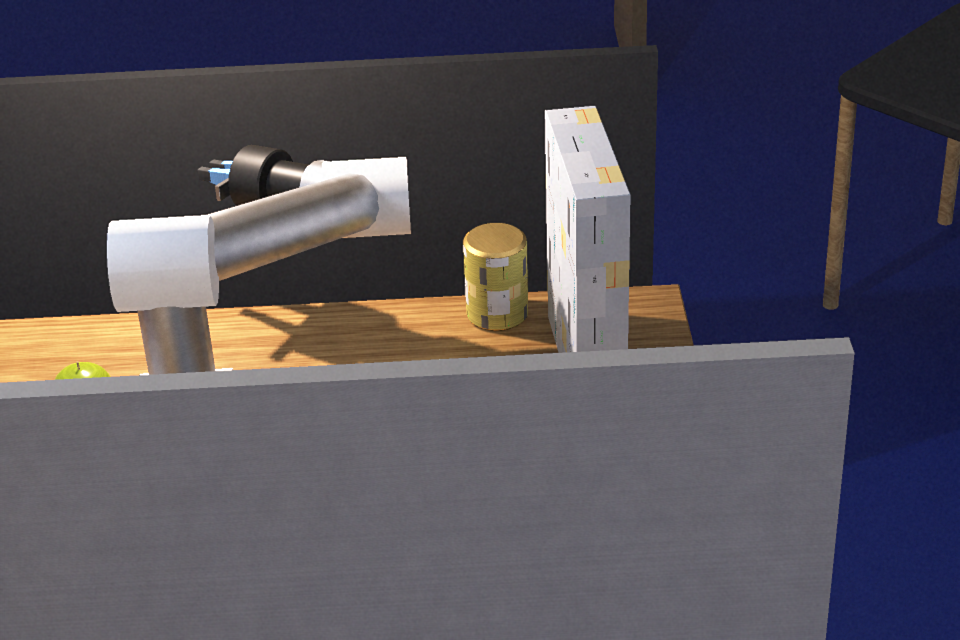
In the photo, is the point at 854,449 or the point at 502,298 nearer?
the point at 502,298

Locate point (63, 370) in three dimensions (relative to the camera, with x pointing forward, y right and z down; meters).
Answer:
(2.091, -0.463, 0.056)

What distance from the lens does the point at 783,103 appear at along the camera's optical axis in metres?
4.061

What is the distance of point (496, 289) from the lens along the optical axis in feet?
7.190

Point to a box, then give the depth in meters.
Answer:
(586,234), 1.958 meters

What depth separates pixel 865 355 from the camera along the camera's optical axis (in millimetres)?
3303

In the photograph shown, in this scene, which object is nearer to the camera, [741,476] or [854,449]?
[741,476]

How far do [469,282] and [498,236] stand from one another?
0.064 metres

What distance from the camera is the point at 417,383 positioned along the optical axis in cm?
137.8

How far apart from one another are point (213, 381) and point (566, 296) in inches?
29.88

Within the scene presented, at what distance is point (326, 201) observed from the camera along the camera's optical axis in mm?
1982

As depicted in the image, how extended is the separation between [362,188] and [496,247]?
8.08 inches

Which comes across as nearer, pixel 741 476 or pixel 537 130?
pixel 741 476

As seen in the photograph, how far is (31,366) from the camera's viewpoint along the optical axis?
2203 mm

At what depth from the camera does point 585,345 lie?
6.690 ft

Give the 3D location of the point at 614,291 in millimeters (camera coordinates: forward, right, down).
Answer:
(2004, 143, -30)

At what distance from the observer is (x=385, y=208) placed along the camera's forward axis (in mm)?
2069

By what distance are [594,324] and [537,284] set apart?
0.655 metres
